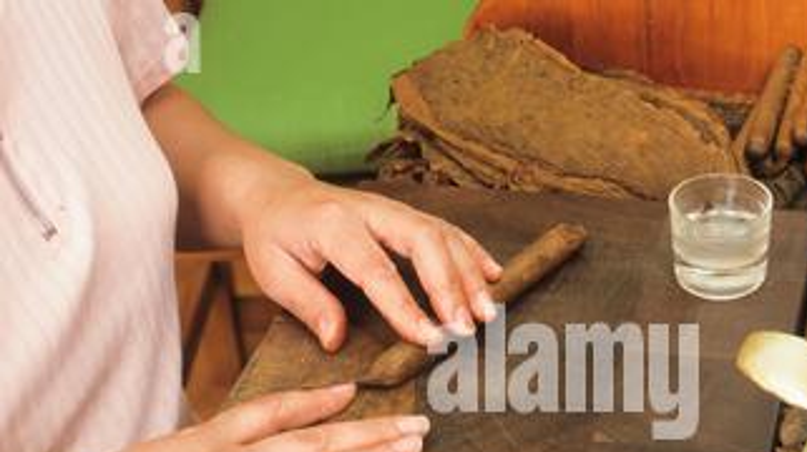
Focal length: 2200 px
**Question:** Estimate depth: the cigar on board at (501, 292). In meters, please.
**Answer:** 1.37 m.

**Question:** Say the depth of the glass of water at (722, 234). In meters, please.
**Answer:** 1.39 m.

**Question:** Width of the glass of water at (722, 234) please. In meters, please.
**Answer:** 0.08 m.

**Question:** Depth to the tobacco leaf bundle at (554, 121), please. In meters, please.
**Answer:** 1.65 m.

